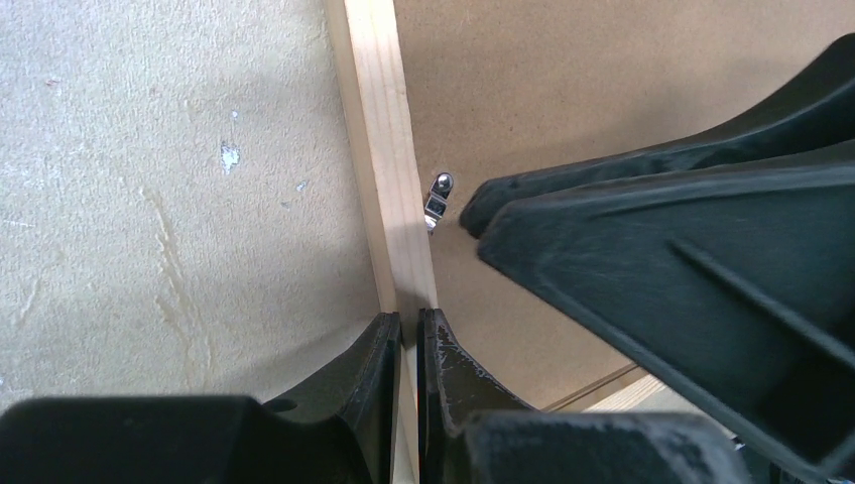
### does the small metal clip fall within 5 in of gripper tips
yes

